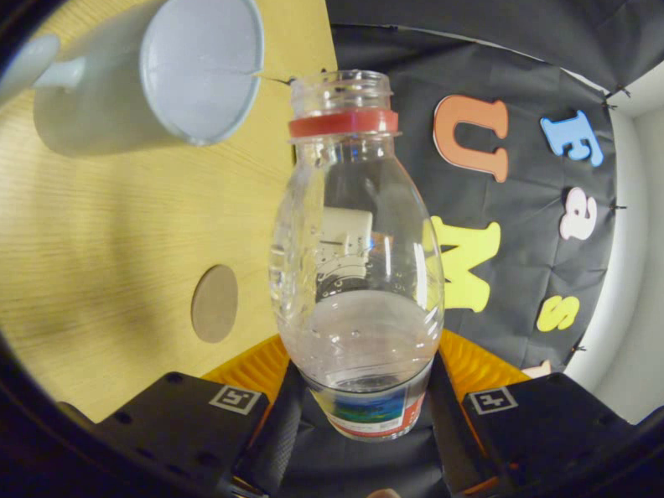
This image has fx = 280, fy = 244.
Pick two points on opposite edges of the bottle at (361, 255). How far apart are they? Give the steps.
Real size: about 5.7 cm
Edges: (270, 263), (439, 249)
Size in the image = sqrt((439 - 270)^2 + (263 - 249)^2) = 170 px
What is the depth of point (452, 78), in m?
0.822
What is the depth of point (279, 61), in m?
0.419
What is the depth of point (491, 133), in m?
0.856
